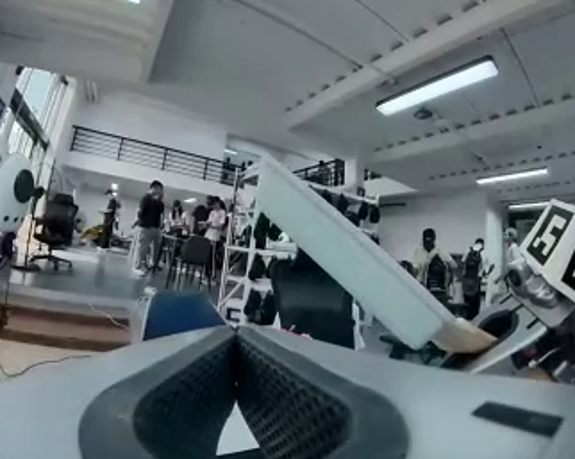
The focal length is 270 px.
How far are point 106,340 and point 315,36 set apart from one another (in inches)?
126.08

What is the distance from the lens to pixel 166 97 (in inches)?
107.87

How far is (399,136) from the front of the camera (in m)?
3.906

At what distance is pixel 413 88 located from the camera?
2199 millimetres

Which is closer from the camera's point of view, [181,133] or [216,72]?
[216,72]

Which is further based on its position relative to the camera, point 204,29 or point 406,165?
point 406,165

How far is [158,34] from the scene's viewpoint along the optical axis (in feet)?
5.724

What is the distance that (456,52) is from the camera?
80.75 inches

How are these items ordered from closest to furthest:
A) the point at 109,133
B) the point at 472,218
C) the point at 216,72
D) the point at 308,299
the point at 308,299 → the point at 216,72 → the point at 109,133 → the point at 472,218

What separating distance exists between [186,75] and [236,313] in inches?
111.33

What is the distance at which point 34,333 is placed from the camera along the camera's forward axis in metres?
1.566

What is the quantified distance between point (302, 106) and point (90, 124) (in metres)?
3.710

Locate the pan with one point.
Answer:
[368, 277]

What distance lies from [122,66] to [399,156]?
413.0cm

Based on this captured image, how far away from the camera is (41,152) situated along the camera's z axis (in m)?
3.731

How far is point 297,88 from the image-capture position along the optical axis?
293.0 cm

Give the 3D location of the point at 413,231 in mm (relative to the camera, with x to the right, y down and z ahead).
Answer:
(2631, 76, 5610)

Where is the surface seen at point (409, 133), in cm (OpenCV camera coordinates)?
(182.5, -135.1, 373.9)
